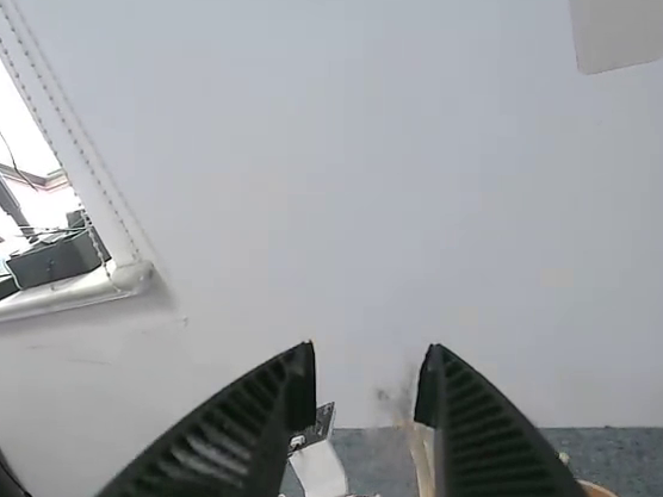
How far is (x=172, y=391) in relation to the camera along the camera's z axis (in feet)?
2.538

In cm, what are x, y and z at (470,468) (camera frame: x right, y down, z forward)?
(2.3, 3.6, 8.7)

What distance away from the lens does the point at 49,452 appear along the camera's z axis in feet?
3.352

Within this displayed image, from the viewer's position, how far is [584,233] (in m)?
0.435

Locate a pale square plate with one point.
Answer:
(618, 20)

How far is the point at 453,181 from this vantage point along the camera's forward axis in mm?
459

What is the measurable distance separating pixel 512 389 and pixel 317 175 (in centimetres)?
29.0

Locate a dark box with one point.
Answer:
(53, 255)

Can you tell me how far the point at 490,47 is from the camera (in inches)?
15.69

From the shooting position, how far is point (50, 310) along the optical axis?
0.745 meters

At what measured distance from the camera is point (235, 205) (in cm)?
56.8

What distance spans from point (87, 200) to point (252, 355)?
0.266 meters

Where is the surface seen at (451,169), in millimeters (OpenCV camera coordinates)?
(102, -67, 455)

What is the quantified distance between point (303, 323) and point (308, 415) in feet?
1.617

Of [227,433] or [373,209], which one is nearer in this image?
[227,433]

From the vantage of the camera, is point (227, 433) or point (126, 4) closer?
point (227, 433)

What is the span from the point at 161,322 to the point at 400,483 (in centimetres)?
36.0

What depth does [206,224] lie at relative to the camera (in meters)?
0.597

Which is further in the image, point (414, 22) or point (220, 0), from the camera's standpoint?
point (220, 0)

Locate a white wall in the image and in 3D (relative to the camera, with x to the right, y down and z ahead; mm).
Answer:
[380, 142], at (43, -93, 469)
